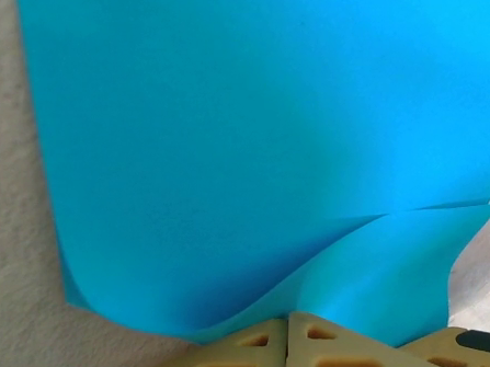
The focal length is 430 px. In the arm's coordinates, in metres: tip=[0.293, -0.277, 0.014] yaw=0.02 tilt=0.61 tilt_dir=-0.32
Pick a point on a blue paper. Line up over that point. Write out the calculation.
Blue paper: pixel (260, 89)
Where the gripper would land: (281, 330)
Gap right in the image: about -0.005 m
Gap up in the image: about 0.059 m
Image right, in the arm's axes = (cos(yaw), sin(yaw)) = (cos(0.02), sin(0.02)) = (1.000, 0.020)
Image up, in the arm's axes = (-sin(yaw), cos(yaw)) = (-0.020, 1.000)
Move = gap right * image right + gap up * image up = -0.005 * (1.000, 0.020) + 0.059 * (-0.020, 1.000) = (-0.006, 0.059) m
Target = tip + move = (0.293, -0.277) + (-0.006, 0.059) = (0.287, -0.218) m
Distance to move = sqrt((-0.006)^2 + 0.059^2) = 0.059 m
Lined up to begin with (within 0.02 m)? 0.059 >= 0.02, so no
